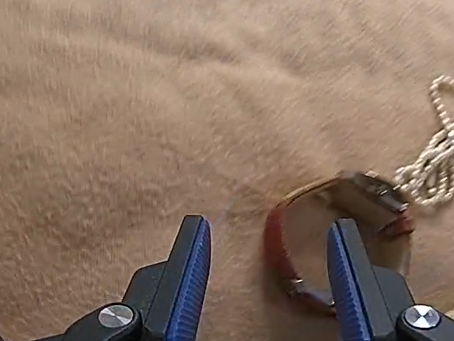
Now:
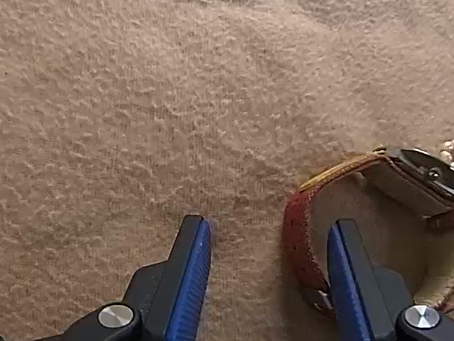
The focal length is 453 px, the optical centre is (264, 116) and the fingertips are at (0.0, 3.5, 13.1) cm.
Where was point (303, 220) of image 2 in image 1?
[278, 228]
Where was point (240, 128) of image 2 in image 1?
[230, 159]
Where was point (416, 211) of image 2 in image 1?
[371, 222]
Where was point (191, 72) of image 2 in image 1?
[191, 116]
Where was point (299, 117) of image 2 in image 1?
[275, 150]
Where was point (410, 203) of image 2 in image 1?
[365, 216]
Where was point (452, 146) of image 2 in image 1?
[405, 171]
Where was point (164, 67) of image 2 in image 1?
[170, 112]
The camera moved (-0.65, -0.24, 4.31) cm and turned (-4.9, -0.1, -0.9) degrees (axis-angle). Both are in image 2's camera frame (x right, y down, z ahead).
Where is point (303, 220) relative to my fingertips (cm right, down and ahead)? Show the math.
Same point in image 1: (278, 228)
Lens distortion: small
With the camera's turn undone = (278, 228) rotated by (4.9, 0.1, 0.9) degrees = (277, 188)
Disparity in y = 188 − 220 = -32 px
Pixels from centre = 188 − 116 = 72 px
Depth = (focal length × move down − pixels from centre × move ahead) / disparity = (453 × (-0.24) − 72 × 4.31) / (-32) = (-108.72 − 310.32) / (-32) = -419.04 / (-32) = 13.1 cm
Right of the camera = (x − centre x) × depth / focal length = (303 − 264) × 13.1 / 453 = 1.1 cm
Down from the camera = (y − centre y) × depth / focal length = (220 − 116) × 13.1 / 453 = 3.0 cm
From the fingertips = (right, down, depth) − fingertips = (1.1, 3.0, 13.1) − (0.0, 3.5, 13.1) = (1.1, -0.5, 0.0) cm
Between the fingers? yes
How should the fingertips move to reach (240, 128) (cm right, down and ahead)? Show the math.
Same point in image 1: (230, 159)
Lens distortion: small
With the camera's turn undone = (230, 159) rotated by (4.9, 0.1, 0.9) degrees = (231, 120)
Disparity in x = 231 − 240 = -9 px, too small to triangulate
Depth by eye ≈ 14.1 cm
Right of the camera = (x − centre x) × depth / focal length = (240 − 264) × 14.1 / 453 = -0.7 cm
Down from the camera = (y − centre y) × depth / focal length = (128 − 116) × 14.1 / 453 = 0.4 cm
From the fingertips = (right, down, depth) − fingertips = (-0.7, 0.4, 14.1) − (0.0, 3.5, 13.1) = (-0.7, -3.1, 1.0) cm
Between the fingers? no
